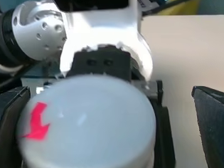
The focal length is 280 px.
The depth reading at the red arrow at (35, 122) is 10 cm.
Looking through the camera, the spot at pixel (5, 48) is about 25 cm away.
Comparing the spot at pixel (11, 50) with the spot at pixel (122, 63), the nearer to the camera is the spot at pixel (122, 63).
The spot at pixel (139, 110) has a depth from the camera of 10 cm.
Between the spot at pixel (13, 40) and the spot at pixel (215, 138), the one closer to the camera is the spot at pixel (215, 138).
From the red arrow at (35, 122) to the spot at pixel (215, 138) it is 7 cm.
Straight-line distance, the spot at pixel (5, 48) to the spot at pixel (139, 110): 19 cm.
